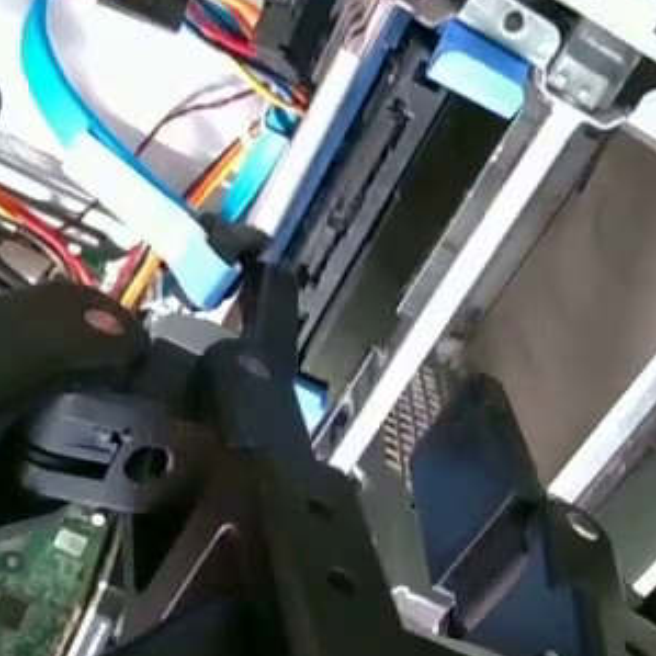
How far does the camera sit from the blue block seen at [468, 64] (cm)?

It's roughly 14.3 centimeters from the lens.

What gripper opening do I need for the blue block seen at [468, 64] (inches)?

0.4 inches or so.

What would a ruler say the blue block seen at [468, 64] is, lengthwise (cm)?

I'd put the blue block seen at [468, 64] at 1.6 centimeters.

